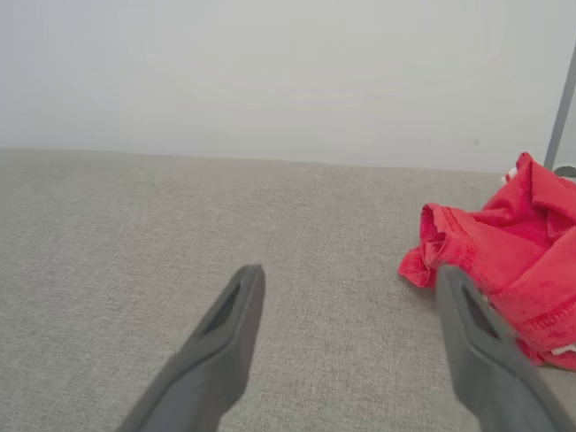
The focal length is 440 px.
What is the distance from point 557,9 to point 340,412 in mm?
534

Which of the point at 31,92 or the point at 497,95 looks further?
the point at 31,92

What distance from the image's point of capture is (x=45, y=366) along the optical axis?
256 mm

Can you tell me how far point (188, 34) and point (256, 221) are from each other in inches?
15.55

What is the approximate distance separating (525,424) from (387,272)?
22.7 centimetres

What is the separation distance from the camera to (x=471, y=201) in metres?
0.36

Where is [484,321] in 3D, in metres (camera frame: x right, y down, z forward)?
(0.041, 0.022, 0.085)

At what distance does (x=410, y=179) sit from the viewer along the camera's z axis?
1.352 ft

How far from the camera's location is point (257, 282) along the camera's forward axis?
0.332 ft

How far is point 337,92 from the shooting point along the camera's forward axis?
2.027 ft

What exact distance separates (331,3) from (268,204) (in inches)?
12.88

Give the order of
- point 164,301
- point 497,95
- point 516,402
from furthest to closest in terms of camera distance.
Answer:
point 497,95
point 164,301
point 516,402

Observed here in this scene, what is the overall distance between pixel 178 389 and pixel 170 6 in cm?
64.6

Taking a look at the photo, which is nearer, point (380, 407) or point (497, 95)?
point (380, 407)

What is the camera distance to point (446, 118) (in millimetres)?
594

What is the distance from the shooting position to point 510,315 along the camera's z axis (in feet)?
0.63

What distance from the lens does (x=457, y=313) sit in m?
0.09

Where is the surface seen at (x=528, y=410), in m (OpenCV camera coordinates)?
(0.039, 0.032, 0.065)

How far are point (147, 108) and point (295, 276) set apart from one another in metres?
0.52

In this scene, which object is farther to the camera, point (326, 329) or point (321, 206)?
point (321, 206)

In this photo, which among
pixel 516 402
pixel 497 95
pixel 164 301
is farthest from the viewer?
pixel 497 95

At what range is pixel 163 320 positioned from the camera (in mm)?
274

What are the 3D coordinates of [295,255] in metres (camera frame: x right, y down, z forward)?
(0.005, 0.028, 0.312)
